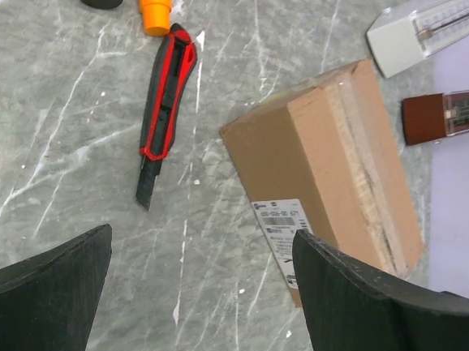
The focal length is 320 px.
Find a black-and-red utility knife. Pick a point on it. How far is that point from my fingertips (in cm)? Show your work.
Where the fingertips would meet: pixel (201, 234), depth: about 14.9 cm
Black-and-red utility knife: pixel (176, 60), depth: about 32.1 cm
Ahead = object depth - fingertip depth = 32.1 - 14.9 = 17.2 cm
Right of the fingertips: about -3.2 cm
Down from the fingertips: about -15.6 cm
Total distance = sqrt(ahead^2 + right^2 + down^2) = sqrt(17.2^2 + (-3.2)^2 + (-15.6)^2) = 23.4 cm
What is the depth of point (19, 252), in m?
0.253
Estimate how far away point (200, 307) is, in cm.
34.8
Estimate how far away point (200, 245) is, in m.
0.350
